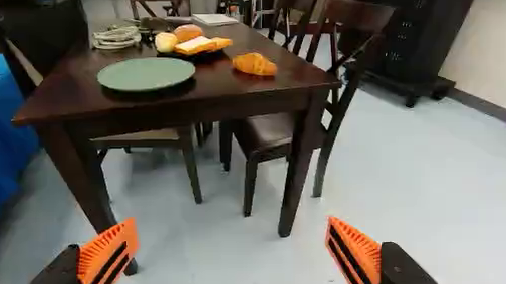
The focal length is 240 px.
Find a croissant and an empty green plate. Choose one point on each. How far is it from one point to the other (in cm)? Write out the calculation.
Croissant: pixel (255, 63), depth ≈ 67.1 cm
Empty green plate: pixel (146, 75), depth ≈ 65.3 cm
Difference in the image plane ≈ 30.3 cm
Depth difference = 67.1 − 65.3 = 1.8 cm
Straight-line distance = √(difference in the image plane² + depth difference²) = √(30.3² + 1.8²) = 30.4 cm
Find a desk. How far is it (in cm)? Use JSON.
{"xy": [212, 83], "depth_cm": 63.2}
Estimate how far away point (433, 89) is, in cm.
208.6
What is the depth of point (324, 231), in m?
1.102
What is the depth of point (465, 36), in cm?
200.5
